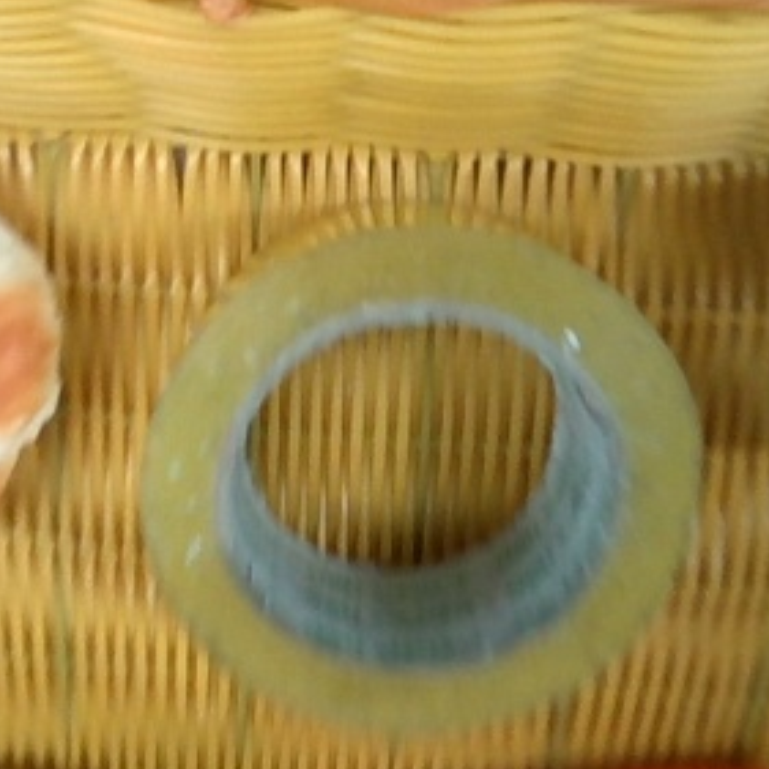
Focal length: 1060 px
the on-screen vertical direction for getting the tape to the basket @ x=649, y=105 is up
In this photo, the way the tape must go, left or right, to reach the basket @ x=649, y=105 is right.
